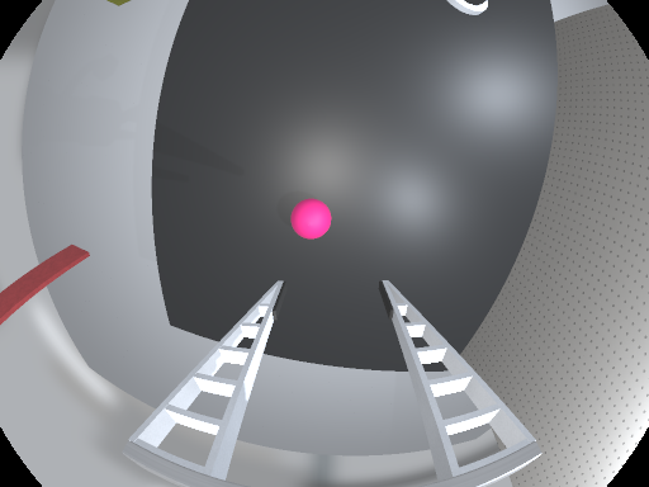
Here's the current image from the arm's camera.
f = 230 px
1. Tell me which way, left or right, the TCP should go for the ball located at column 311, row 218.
left
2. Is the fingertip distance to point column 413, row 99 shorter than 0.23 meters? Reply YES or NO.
NO
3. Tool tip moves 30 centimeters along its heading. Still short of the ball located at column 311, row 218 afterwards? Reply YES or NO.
NO
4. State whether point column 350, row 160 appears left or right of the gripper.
right
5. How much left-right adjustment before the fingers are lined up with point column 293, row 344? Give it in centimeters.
7.8 centimeters left
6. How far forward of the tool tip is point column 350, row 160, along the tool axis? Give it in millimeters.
210 millimeters
